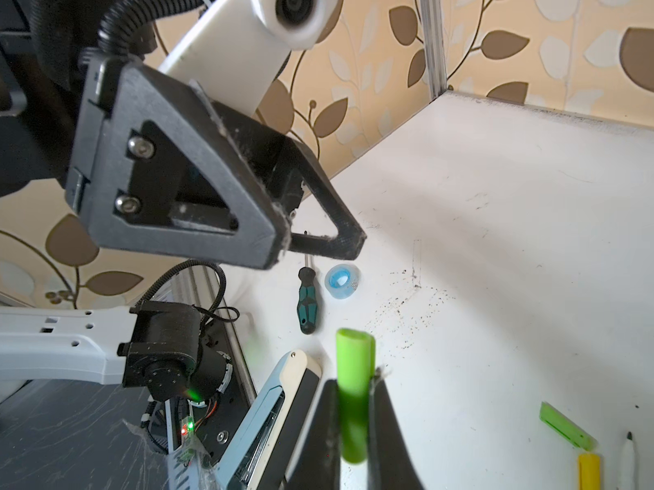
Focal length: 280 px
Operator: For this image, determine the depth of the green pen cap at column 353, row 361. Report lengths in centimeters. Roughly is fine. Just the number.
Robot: 9
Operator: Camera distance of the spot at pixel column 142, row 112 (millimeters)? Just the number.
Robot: 100
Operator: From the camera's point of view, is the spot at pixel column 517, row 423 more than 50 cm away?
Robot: no
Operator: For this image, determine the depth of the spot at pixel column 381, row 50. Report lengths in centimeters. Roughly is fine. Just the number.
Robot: 63
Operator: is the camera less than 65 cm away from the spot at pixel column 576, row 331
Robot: yes
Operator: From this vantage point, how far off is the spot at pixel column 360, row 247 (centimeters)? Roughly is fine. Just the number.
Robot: 14
